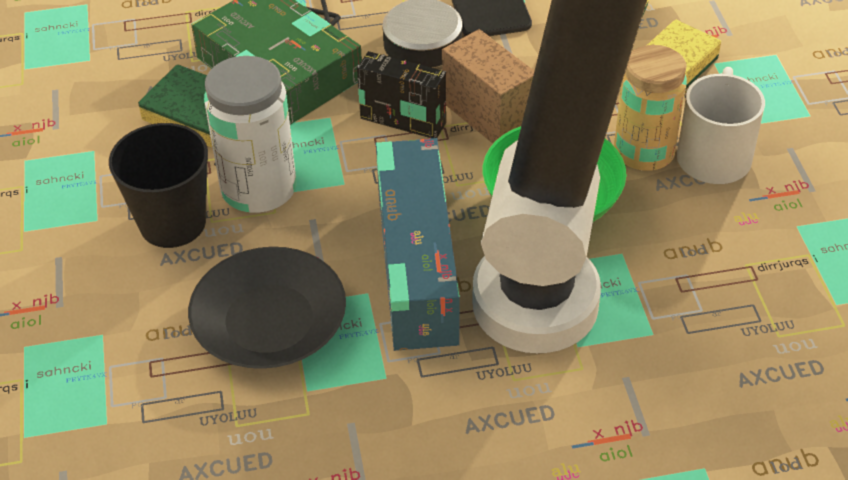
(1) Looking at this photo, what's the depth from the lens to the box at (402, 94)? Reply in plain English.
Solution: About 1.39 m from the camera.
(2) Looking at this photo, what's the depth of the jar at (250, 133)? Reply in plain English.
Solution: About 1.27 m from the camera.
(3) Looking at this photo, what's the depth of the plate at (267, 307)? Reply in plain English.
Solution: About 1.27 m from the camera.
